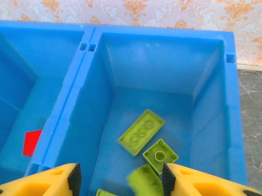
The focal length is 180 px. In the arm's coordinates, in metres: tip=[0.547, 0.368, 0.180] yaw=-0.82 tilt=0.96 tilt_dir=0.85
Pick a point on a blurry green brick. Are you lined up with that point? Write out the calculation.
Blurry green brick: pixel (148, 189)
Going straight down, the gripper lands at: (136, 186)
Offset right in the image ≈ 0.014 m
Offset up in the image ≈ -0.004 m
Image right, in the arm's axes = (cos(yaw), sin(yaw)) = (cos(-0.82), sin(-0.82)) = (0.682, -0.731)
Image up, in the arm's axes = (-sin(yaw), cos(yaw)) = (0.731, 0.682)
Move = offset right · image right + offset up · image up = 0.014 · (0.682, -0.731) + (-0.004) · (0.731, 0.682) = (0.007, -0.013) m
New position = tip + move = (0.547, 0.368) + (0.007, -0.013) = (0.554, 0.355) m
Distance to move = √(0.007² + (-0.013)²) = 0.015 m
Lined up (within 0.02 m)? 0.015 < 0.02, so yes
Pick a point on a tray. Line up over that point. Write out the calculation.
Tray: pixel (88, 53)
Going straight down, the gripper lands at: (136, 186)
Offset right in the image ≈ -0.041 m
Offset up in the image ≈ 0.127 m
Image right, in the arm's axes = (cos(yaw), sin(yaw)) = (cos(-0.82), sin(-0.82)) = (0.682, -0.731)
Image up, in the arm's axes = (-sin(yaw), cos(yaw)) = (0.731, 0.682)
Move = offset right · image right + offset up · image up = -0.041 · (0.682, -0.731) + 0.127 · (0.731, 0.682) = (0.065, 0.117) m
New position = tip + move = (0.547, 0.368) + (0.065, 0.117) = (0.612, 0.485) m
Distance to move = √(0.065² + 0.117²) = 0.134 m
Lined up before moving (within 0.02 m)? 0.134 ≥ 0.02, so no
